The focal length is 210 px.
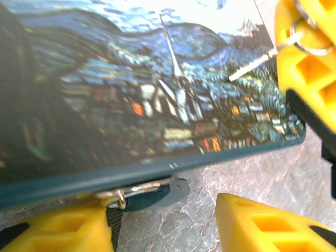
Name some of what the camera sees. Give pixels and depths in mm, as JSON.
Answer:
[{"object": "night-sky box", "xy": [158, 105], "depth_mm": 51}, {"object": "key", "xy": [254, 62], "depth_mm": 79}]

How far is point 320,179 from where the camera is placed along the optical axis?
0.249m

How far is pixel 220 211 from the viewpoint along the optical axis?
8.7 cm

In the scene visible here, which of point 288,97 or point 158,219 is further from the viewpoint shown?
point 158,219

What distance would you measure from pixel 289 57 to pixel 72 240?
0.096 m

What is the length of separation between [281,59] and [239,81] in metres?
0.024

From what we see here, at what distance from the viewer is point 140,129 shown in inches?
1.91

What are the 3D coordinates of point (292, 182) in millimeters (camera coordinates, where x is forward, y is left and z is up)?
(212, -132, -58)

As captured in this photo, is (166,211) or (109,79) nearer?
(109,79)

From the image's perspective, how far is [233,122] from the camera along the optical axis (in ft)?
0.211

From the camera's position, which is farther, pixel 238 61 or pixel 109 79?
pixel 238 61

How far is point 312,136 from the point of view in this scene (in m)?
0.280

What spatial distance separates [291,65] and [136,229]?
0.107m

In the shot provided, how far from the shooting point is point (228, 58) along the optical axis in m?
0.075

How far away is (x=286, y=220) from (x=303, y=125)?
44 mm

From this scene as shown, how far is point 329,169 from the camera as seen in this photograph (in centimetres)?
27.2

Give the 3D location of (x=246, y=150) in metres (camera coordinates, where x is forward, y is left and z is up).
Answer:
(0.065, -0.026, -0.007)

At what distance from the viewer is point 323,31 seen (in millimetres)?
67
